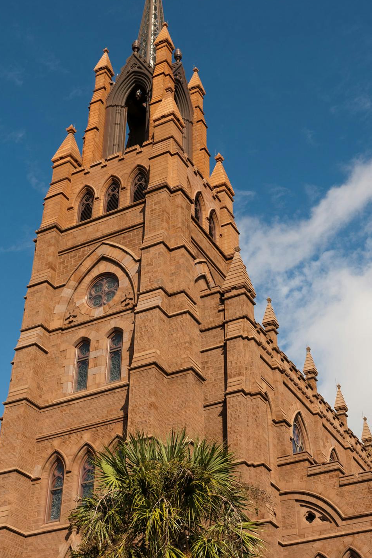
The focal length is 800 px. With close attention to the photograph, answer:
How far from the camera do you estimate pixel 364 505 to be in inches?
938

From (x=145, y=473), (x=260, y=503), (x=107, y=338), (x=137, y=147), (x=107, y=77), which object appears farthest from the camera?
(x=107, y=77)

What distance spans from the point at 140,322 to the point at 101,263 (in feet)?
15.7

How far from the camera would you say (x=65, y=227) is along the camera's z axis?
33.3 meters

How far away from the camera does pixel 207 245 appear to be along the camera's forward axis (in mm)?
33253

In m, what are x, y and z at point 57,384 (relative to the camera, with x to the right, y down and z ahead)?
(-4.60, 3.79, 28.55)

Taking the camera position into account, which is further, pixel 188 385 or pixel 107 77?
pixel 107 77

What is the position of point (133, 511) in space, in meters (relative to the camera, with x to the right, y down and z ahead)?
(-1.05, 4.62, 15.71)

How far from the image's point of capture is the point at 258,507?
23.3 m

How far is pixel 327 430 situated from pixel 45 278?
14.0m

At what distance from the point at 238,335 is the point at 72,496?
7.53m

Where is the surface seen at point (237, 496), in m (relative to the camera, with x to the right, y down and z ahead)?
(1.09, 4.61, 16.72)

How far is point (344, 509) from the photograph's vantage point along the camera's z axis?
2410 cm

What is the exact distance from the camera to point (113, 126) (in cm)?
3773

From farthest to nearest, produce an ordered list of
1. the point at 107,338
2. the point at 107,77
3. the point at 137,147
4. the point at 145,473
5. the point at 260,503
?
the point at 107,77, the point at 137,147, the point at 107,338, the point at 260,503, the point at 145,473

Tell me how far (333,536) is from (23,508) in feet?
32.8

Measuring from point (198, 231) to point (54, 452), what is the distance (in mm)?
10803

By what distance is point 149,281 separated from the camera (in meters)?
27.8

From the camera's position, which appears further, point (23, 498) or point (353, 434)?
point (353, 434)

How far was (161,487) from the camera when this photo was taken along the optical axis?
15.7 meters

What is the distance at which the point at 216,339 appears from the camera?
27519mm

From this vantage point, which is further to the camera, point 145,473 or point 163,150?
point 163,150

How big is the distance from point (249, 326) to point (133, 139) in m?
17.5
